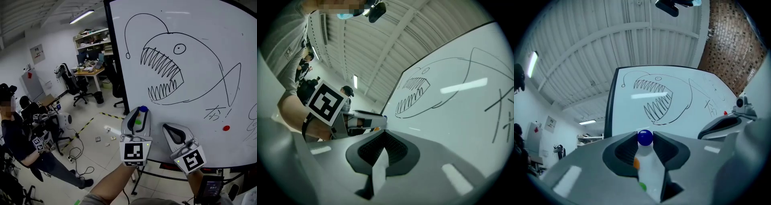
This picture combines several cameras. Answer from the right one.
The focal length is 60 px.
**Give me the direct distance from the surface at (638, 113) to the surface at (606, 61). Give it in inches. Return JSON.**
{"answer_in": 64.5}

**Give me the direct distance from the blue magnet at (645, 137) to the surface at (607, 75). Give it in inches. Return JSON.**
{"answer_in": 70.4}

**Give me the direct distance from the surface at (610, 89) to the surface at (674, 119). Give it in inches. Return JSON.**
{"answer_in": 9.0}

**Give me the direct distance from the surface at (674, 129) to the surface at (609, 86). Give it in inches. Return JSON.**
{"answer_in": 77.2}

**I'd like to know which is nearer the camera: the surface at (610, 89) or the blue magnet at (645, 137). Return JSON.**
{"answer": "blue magnet at (645, 137)"}

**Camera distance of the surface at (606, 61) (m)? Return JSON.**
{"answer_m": 1.132}

